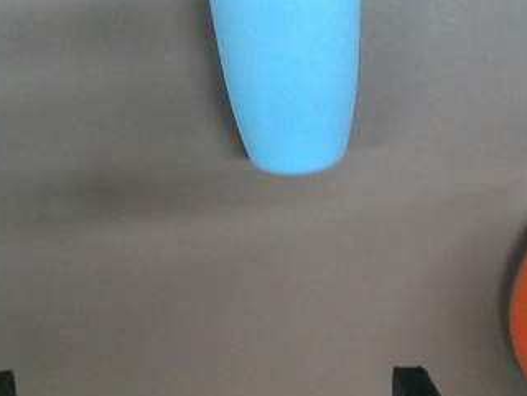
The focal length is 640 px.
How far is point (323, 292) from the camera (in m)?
0.413
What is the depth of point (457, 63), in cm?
37.4
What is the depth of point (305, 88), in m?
0.316
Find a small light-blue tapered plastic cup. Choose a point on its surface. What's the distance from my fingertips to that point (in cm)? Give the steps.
Where the fingertips would meet: at (205, 378), depth ≈ 16.4 cm
Small light-blue tapered plastic cup: at (285, 15), depth ≈ 30.1 cm
Forward = object depth - fingertip depth = 30.1 - 16.4 = 13.7 cm
Right of the fingertips ≈ 2.9 cm
Down from the fingertips ≈ -12.1 cm
Straight-line distance = √(forward² + right² + down²) = √(13.7² + 2.9² + (-12.1)²) = 18.5 cm
